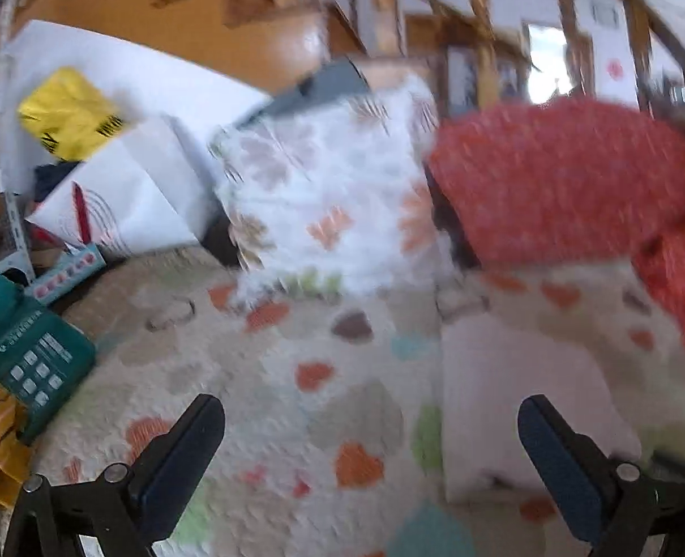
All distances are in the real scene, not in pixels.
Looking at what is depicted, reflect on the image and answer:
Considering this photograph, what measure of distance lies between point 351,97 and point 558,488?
0.702 metres

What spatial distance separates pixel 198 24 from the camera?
2.330ft

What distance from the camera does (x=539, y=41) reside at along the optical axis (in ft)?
7.933

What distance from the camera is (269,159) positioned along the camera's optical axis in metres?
0.660

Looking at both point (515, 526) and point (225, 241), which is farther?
point (225, 241)

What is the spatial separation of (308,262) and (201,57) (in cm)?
65.8

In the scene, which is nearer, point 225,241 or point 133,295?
point 133,295

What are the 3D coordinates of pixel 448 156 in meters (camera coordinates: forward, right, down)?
(0.637, 0.204, -0.244)

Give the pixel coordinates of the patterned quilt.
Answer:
[285,510]

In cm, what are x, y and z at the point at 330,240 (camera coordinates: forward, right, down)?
(63.5, -2.2, -6.9)

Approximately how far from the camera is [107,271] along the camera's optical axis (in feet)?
2.235

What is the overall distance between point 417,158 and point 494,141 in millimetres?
163

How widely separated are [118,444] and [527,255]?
2.740 feet

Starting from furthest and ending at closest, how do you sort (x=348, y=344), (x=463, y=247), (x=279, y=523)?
1. (x=463, y=247)
2. (x=348, y=344)
3. (x=279, y=523)

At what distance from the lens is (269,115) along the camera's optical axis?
71.2 cm

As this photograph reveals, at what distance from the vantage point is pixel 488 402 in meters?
0.332

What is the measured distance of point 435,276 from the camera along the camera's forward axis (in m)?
0.653

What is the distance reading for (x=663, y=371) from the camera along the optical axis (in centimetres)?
34.6
